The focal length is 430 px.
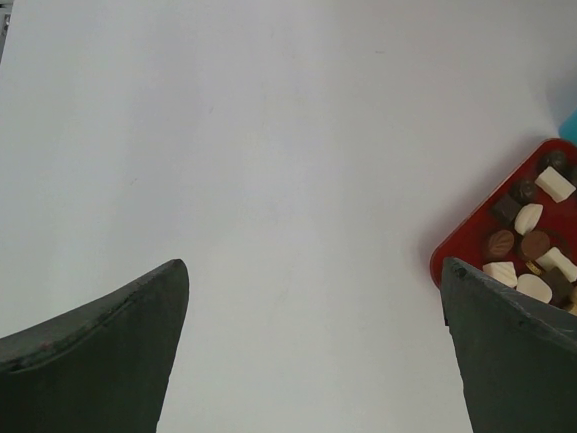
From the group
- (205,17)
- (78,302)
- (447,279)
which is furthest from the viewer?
(205,17)

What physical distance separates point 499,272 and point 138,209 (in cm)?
36.4

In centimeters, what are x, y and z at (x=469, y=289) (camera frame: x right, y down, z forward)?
(5.1, 2.0, 11.7)

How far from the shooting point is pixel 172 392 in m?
0.38

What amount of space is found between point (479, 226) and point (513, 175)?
0.07m

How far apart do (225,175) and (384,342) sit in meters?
0.23

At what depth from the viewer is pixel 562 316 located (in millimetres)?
88

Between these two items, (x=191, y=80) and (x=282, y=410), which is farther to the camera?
(x=191, y=80)

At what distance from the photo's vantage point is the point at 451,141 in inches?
18.82

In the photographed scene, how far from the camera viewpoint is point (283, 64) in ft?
1.70

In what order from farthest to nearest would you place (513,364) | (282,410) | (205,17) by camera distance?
(205,17) > (282,410) > (513,364)

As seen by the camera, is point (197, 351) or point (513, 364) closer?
point (513, 364)

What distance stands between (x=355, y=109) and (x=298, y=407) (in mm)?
322

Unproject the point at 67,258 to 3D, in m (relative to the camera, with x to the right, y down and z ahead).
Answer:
(-0.212, 0.041, 0.429)

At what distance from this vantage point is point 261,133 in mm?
482

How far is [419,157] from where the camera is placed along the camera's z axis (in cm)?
46.9

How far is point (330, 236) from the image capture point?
0.43 m

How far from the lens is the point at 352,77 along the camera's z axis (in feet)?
1.68

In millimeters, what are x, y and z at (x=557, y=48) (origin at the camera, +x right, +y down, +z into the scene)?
(351, -220, 533)

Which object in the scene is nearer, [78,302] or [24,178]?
[78,302]

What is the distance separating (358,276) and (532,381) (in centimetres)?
33.7

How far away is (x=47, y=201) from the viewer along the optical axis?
453 mm

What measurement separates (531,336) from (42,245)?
455mm
